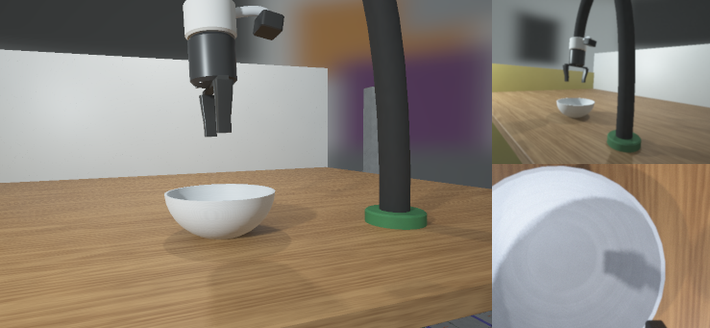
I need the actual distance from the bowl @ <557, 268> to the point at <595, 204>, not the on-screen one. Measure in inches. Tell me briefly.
Just about 2.8 inches.
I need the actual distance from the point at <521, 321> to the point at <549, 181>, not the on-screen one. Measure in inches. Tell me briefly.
Just about 4.9 inches.
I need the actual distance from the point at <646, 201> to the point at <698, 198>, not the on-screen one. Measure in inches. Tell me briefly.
Just about 1.9 inches.
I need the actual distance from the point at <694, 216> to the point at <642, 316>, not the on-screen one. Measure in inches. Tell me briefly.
Just about 4.2 inches.
